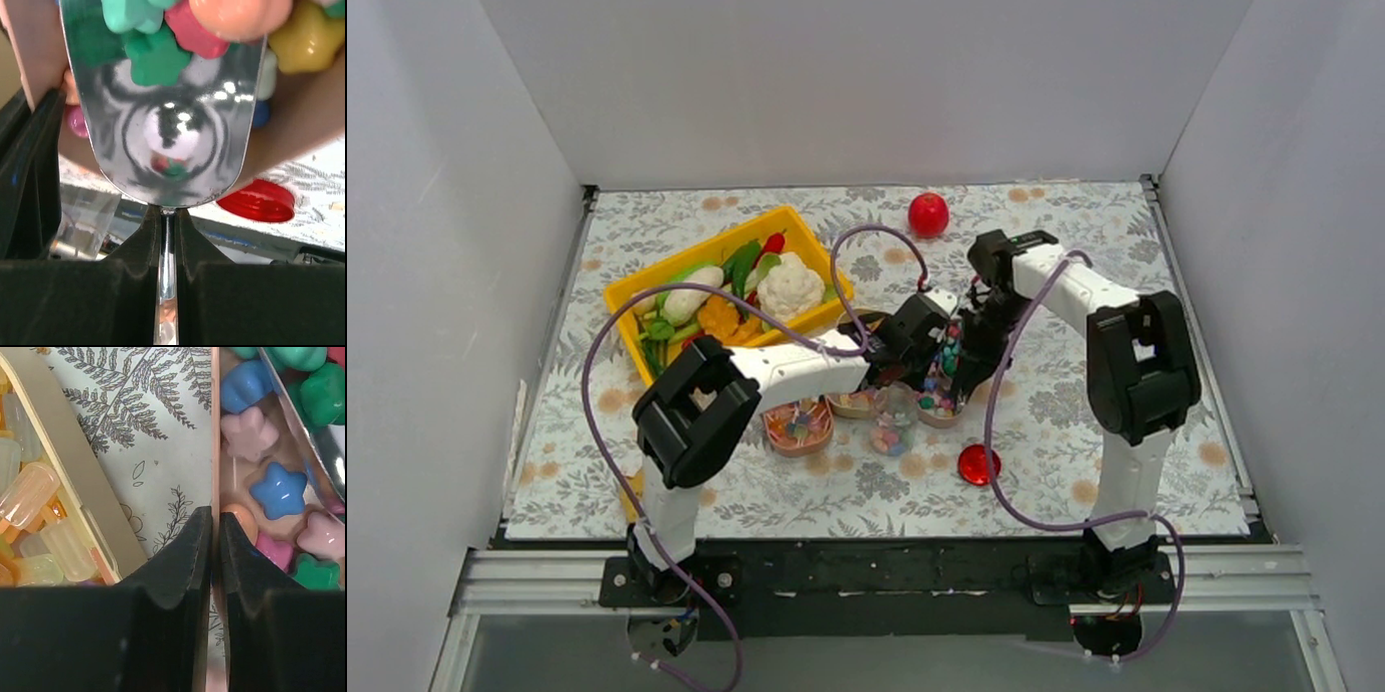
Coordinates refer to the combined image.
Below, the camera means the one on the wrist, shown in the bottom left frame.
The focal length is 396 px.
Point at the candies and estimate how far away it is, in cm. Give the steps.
Location: (328, 393)
Edges: (324, 363), (333, 423)
Size in the image = √((333 − 324)² + (423 − 363)²) = 61 px
Physical size ≈ 2.2 cm
Distance = focal length × physical size ÷ size in the image = 396 × 2.2 ÷ 61 = 14.3 cm
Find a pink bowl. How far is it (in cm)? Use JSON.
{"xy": [216, 378], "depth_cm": 13.2}
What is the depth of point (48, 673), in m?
0.030
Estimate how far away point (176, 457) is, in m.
0.173
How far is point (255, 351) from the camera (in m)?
0.143
